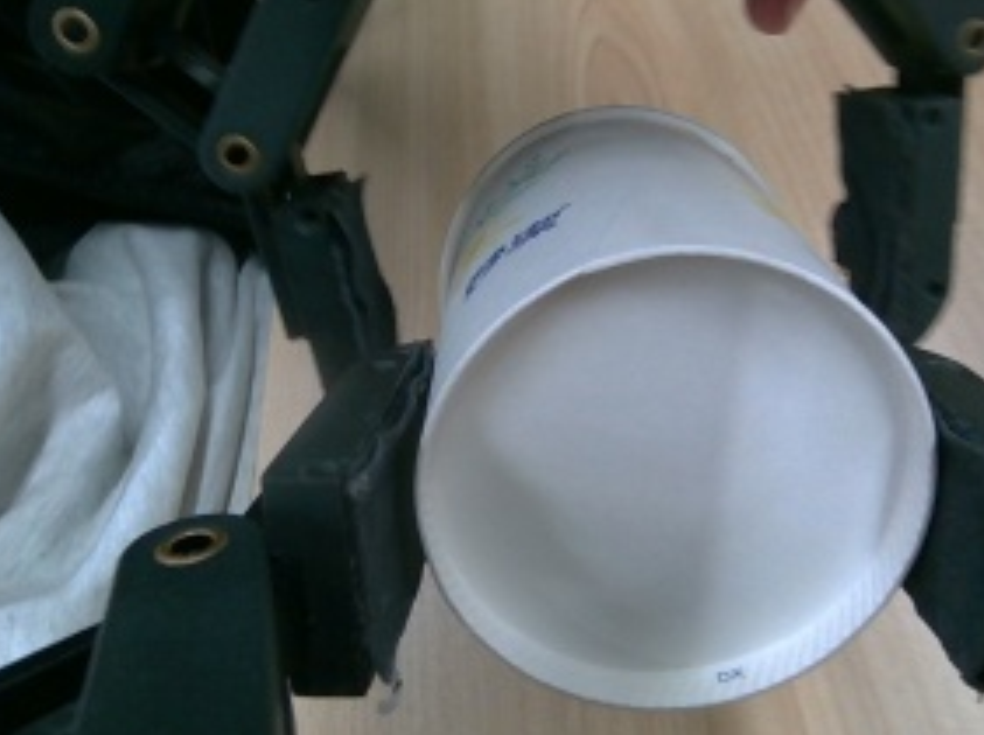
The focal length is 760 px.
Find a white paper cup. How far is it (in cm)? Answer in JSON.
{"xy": [677, 449], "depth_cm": 7.5}
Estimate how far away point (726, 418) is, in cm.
7.4
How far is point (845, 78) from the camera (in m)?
0.263
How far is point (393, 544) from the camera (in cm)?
7.7
